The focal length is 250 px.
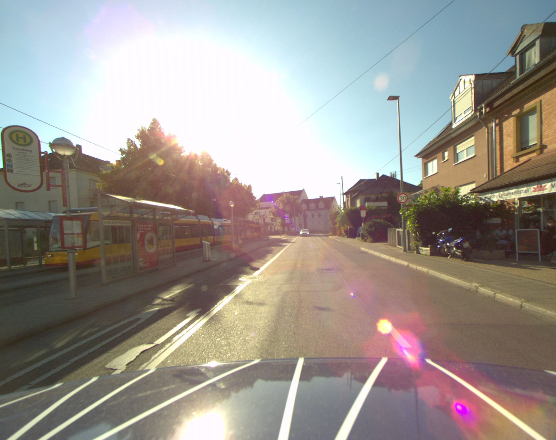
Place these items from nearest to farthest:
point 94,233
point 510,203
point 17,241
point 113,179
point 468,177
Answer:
1. point 94,233
2. point 510,203
3. point 468,177
4. point 17,241
5. point 113,179

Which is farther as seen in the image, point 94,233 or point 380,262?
point 380,262

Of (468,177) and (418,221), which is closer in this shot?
(418,221)

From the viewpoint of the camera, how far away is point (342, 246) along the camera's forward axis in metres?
21.3

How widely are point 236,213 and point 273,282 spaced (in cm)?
5113

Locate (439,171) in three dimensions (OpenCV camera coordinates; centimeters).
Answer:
(1220, -365, 1759)

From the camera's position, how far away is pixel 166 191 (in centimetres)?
2634

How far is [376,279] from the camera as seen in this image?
7604 mm

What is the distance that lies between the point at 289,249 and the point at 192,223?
9.85 metres

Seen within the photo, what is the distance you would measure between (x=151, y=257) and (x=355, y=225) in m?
34.2

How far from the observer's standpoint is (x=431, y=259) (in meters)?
10.5

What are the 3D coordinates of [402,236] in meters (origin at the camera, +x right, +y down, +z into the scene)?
(8.26, 1.07, 15.38)

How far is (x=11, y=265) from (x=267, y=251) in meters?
15.1

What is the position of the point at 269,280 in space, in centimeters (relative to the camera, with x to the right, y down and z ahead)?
(-24, 209, 850)

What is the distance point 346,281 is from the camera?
7.63m

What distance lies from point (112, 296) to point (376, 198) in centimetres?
4039

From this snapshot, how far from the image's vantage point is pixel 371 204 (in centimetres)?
4101

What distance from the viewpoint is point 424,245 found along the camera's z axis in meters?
12.1

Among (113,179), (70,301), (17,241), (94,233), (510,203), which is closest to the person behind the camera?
(70,301)

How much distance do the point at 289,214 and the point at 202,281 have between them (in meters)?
62.9

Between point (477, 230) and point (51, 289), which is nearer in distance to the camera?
point (51, 289)

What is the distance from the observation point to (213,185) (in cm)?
3996

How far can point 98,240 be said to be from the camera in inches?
303
